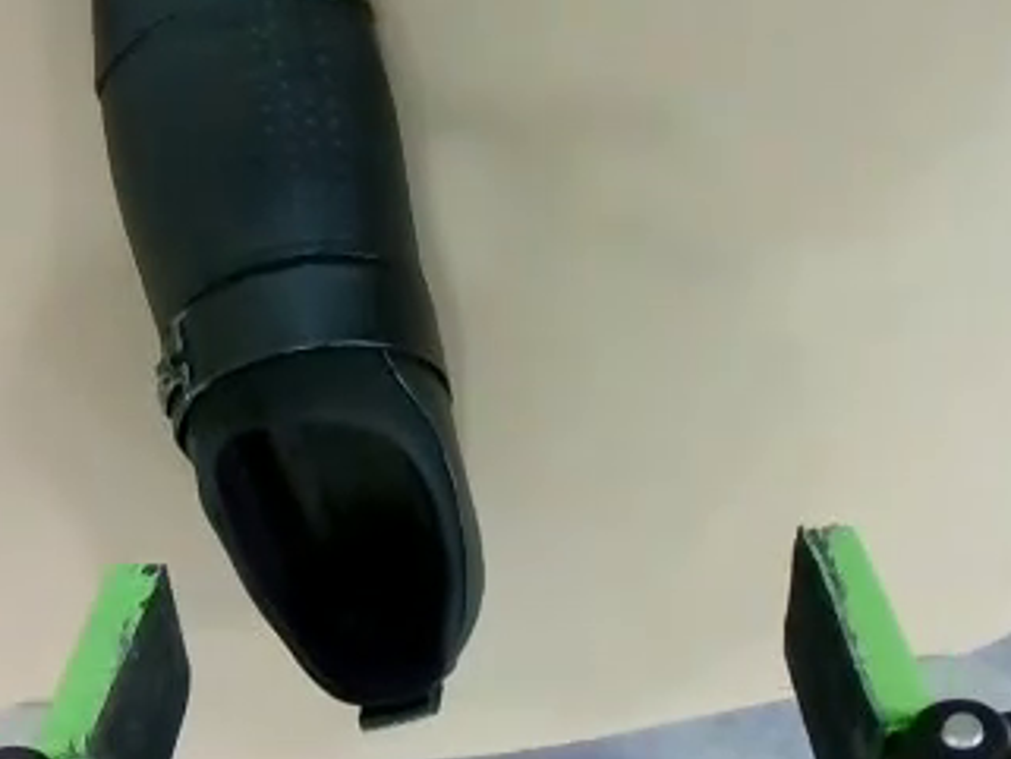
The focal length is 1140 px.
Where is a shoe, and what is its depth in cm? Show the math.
Pixel: (244, 77)
Endpoints: (143, 276), (411, 223)
Size in pixels = √((411 - 143)² + (276 - 223)²) = 273 px
Physical size ≈ 7.5 cm
Depth = focal length · physical size / size in pixels = 1140 · 7.5 / 273 = 31.3 cm
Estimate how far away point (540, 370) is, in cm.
37.8
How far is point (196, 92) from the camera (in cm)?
29.6
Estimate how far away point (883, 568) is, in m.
0.40
